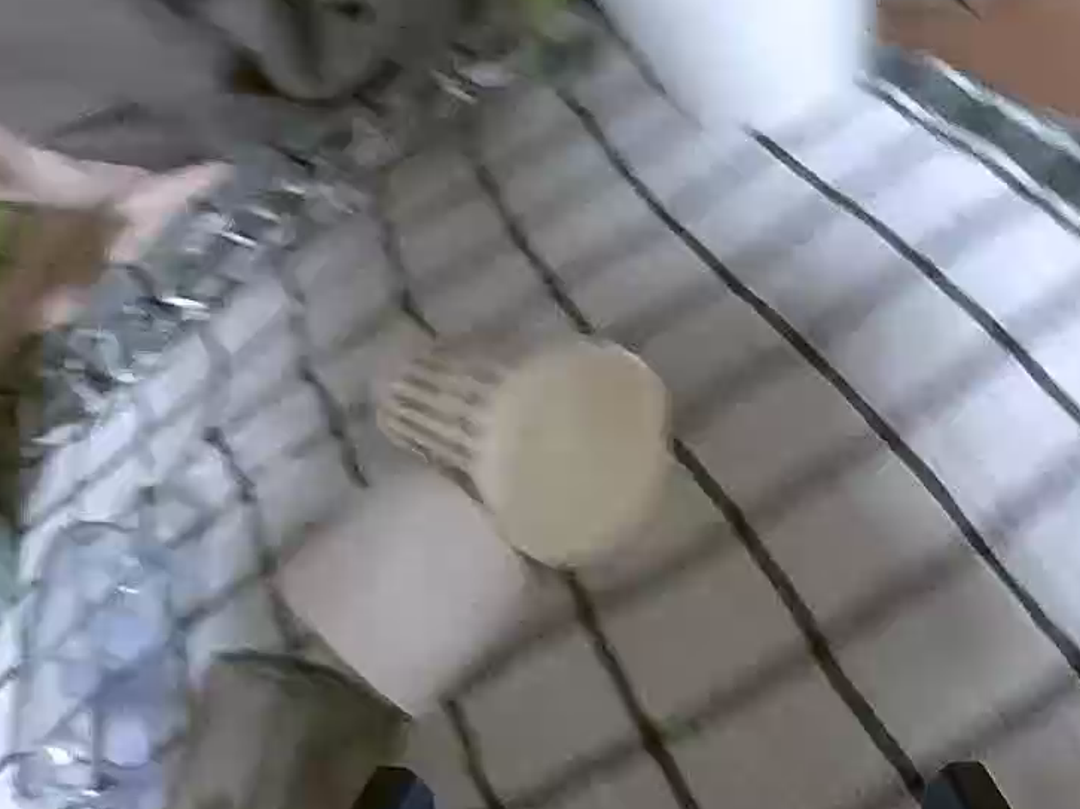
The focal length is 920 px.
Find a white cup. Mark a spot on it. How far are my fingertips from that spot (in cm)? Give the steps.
Where the fingertips would meet: pixel (678, 792), depth ≈ 12.9 cm
White cup: pixel (558, 432), depth ≈ 29.2 cm
Ahead = object depth − fingertip depth = 29.2 − 12.9 = 16.3 cm
Right of the fingertips ≈ -3.7 cm
Down from the fingertips ≈ -7.1 cm
Total distance = √(ahead² + right² + down²) = √(16.3² + (-3.7)² + (-7.1)²) = 18.2 cm
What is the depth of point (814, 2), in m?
0.35
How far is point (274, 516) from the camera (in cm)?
38.6
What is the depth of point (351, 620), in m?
0.27
